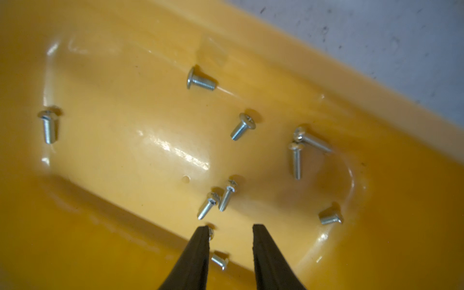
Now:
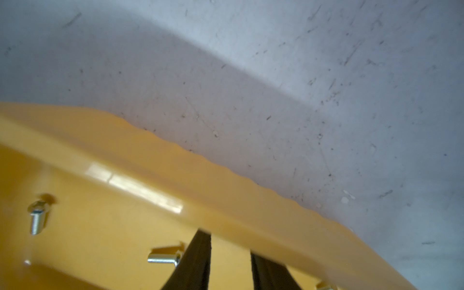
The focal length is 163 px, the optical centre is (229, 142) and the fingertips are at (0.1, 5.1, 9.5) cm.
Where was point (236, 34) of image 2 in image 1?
out of view
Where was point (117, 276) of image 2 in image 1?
[122, 192]
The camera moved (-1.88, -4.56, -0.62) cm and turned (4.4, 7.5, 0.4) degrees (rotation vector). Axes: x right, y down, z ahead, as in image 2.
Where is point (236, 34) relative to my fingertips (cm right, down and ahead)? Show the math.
Match in image 1: out of view, so can't triangulate
Depth by eye ≈ 9.1 cm
Right of the camera ≈ 0.4 cm
Down from the camera ≈ -5.6 cm
Offset = (right, down, depth) − fingertips = (0.4, -5.6, 9.1) − (0.1, 5.1, 9.5) = (0.3, -10.7, -0.4) cm
Between the fingers? no
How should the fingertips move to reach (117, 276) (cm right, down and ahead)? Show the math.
Match in image 1: (122, 192)
Lens distortion: small, but non-square pixels can throw off triangulation
Depth by eye ≈ 12.1 cm
Right of the camera ≈ -8.3 cm
Down from the camera ≈ 9.3 cm
Offset = (right, down, depth) − fingertips = (-8.3, 9.3, 12.1) − (0.1, 5.1, 9.5) = (-8.4, 4.2, 2.6) cm
Between the fingers? no
